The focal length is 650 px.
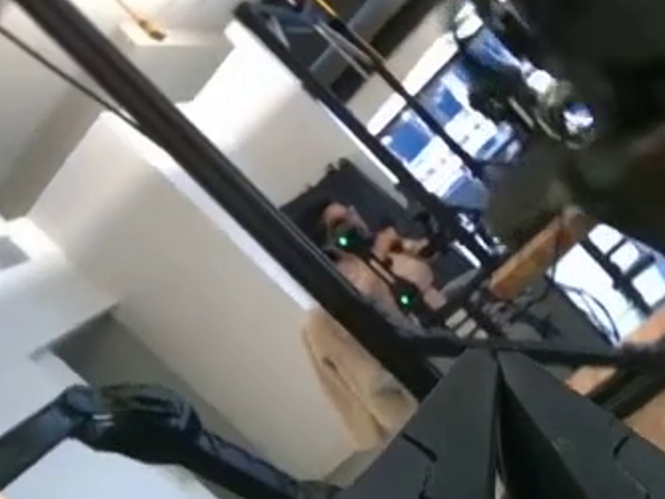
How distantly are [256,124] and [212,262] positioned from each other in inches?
42.58

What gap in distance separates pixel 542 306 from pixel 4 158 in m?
4.032

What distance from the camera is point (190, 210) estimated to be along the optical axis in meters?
4.589

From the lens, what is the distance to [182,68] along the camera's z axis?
4757mm

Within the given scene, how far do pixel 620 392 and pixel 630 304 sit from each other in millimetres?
2312

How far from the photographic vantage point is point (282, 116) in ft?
15.959

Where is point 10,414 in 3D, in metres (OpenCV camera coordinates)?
(-1.828, 0.959, 4.100)

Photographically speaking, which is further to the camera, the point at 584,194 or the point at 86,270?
the point at 86,270

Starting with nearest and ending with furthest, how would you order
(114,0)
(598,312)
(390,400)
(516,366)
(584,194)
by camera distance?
1. (516,366)
2. (584,194)
3. (598,312)
4. (390,400)
5. (114,0)

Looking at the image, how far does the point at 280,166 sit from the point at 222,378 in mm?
1589

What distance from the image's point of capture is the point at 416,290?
210.5 cm

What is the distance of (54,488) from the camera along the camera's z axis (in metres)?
4.006

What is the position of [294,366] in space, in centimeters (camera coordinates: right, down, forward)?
(-24.3, 81.3, 462.6)

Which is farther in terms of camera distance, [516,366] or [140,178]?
[140,178]

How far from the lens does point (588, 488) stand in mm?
61

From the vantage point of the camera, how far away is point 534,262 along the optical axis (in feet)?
5.602

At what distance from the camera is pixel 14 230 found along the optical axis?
16.246ft

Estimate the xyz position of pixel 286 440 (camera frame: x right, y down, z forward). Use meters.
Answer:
(-0.313, 1.380, 4.802)

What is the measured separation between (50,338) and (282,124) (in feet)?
6.871

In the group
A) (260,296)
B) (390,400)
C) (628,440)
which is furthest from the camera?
(260,296)

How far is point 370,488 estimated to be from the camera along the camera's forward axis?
0.203ft

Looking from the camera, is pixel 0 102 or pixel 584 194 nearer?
pixel 584 194

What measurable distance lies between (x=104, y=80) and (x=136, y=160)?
159.01 inches
